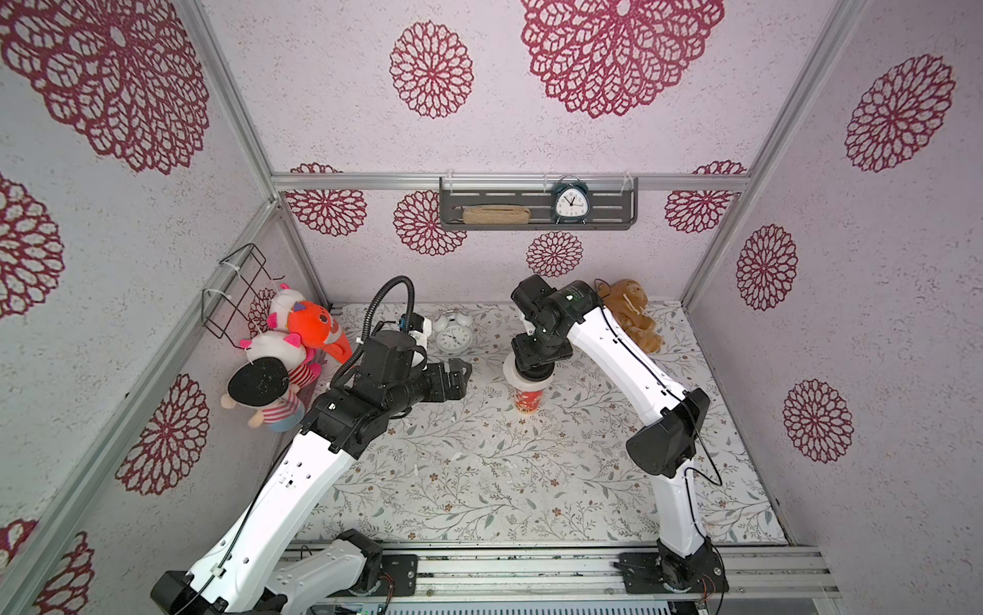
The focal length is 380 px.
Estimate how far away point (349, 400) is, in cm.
48.3
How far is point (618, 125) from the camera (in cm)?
86.4
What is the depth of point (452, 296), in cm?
125.3
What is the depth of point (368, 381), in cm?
50.5
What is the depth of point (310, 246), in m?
1.103
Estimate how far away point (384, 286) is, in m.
0.509
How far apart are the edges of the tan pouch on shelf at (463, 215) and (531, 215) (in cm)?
16.3
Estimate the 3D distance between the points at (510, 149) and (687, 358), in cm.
75.8
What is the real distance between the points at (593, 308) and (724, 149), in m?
0.661
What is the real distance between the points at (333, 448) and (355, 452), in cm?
3.7
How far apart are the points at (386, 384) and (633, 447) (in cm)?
37.7
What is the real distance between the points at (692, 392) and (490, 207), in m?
0.609
